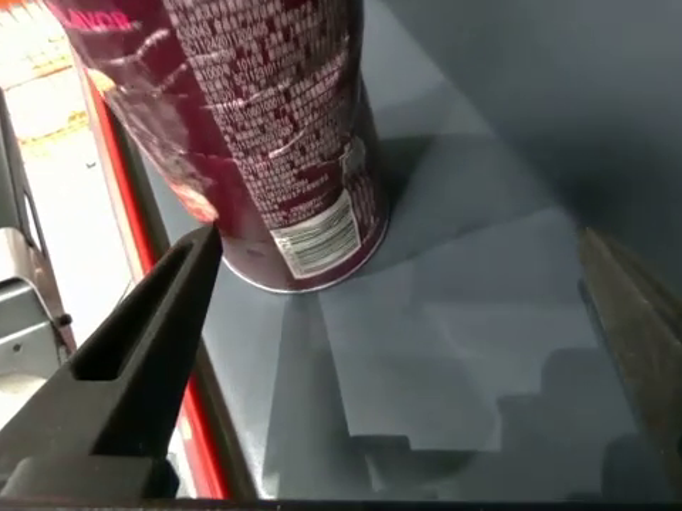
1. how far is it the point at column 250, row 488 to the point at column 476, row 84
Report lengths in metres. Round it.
0.20
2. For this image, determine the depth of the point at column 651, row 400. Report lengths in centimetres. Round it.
9
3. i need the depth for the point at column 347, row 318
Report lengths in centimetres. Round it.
18
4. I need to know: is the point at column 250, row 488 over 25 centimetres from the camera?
no
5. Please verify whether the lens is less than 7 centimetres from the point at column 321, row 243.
no
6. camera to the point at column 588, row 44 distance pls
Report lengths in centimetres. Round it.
23
